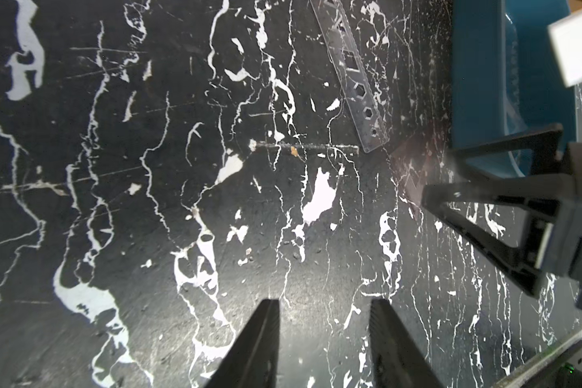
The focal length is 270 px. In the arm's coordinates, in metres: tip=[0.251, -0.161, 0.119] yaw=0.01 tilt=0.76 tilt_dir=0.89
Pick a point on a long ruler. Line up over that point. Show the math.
Long ruler: pixel (343, 56)
Spot straight below the gripper: (245, 252)
Error right in the picture ≈ 0.081 m
Error up in the picture ≈ 0.149 m
Picture right, in the arm's axes = (cos(yaw), sin(yaw)) = (cos(0.01), sin(0.01)) = (1.000, 0.010)
Picture up, in the arm's axes = (-sin(yaw), cos(yaw)) = (-0.010, 1.000)
Move = error right × picture right + error up × picture up = 0.081 × (1.000, 0.010) + 0.149 × (-0.010, 1.000) = (0.080, 0.150) m
Target = tip + move = (0.251, -0.161) + (0.080, 0.150) = (0.331, -0.011) m
Distance to move = √(0.080² + 0.150²) = 0.170 m
Lined up before moving (within 0.02 m)? 0.170 ≥ 0.02, so no
